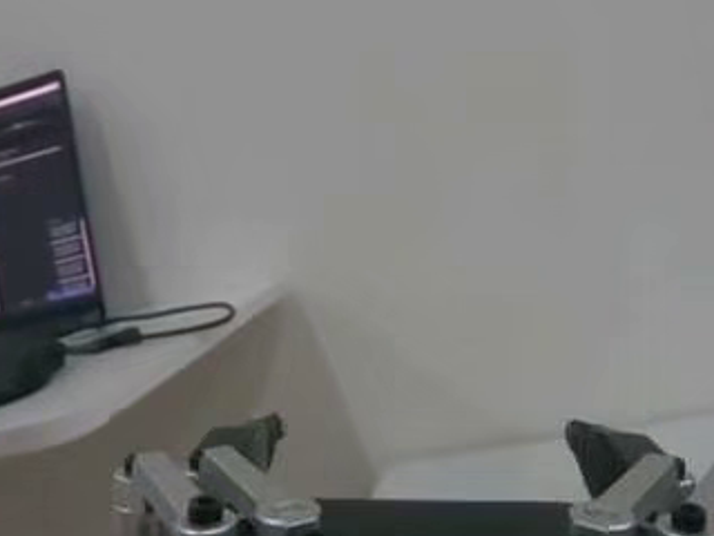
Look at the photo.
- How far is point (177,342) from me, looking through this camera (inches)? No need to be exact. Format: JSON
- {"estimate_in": 22}
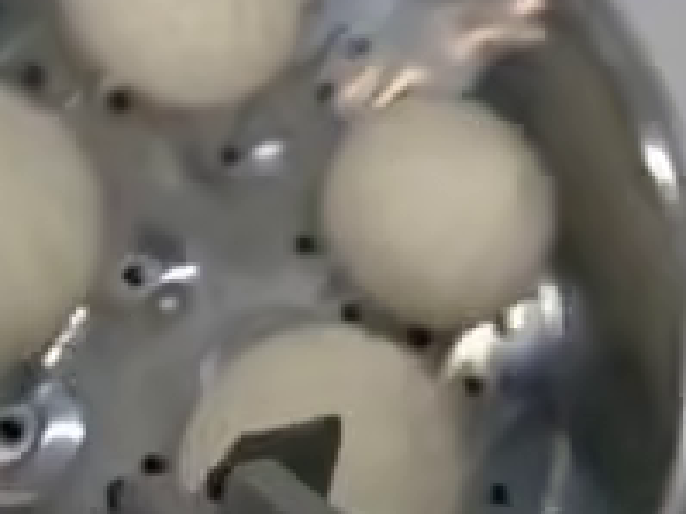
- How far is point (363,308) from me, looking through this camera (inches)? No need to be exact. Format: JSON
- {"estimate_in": 14}
